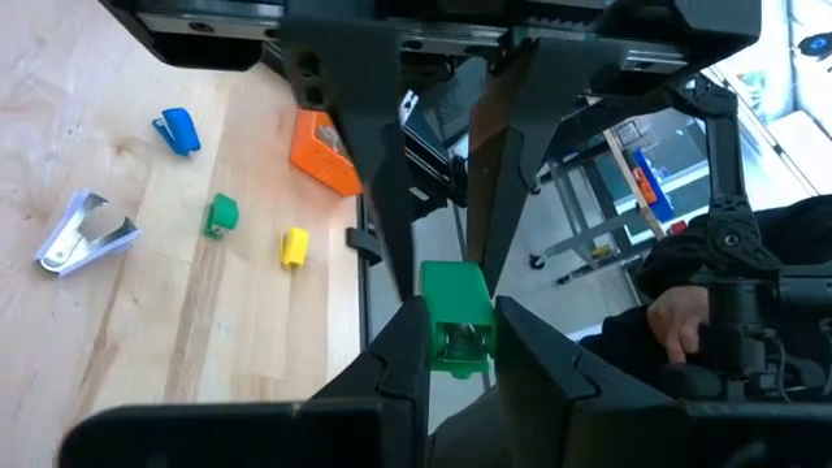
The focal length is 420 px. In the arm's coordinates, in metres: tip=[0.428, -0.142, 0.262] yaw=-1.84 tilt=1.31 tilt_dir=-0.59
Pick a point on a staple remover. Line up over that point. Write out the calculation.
Staple remover: at (79, 234)
Going straight down, the gripper lands at: (458, 311)
Gap right in the image ~ -0.077 m
Gap up in the image ~ 0.130 m
Image right, in the arm's axes = (cos(yaw), sin(yaw)) = (cos(-1.84), sin(-1.84)) = (-0.266, -0.964)
Image up, in the arm's axes = (-sin(yaw), cos(yaw)) = (0.964, -0.266)
Move = gap right * image right + gap up * image up = -0.077 * (-0.266, -0.964) + 0.130 * (0.964, -0.266) = (0.146, 0.040) m
Goal = tip + move = (0.428, -0.142) + (0.146, 0.040) = (0.574, -0.102) m
Length of the move = sqrt(0.146**2 + 0.040**2) = 0.151 m
Already lined up (within 0.02 m)? 0.151 >= 0.02, so no
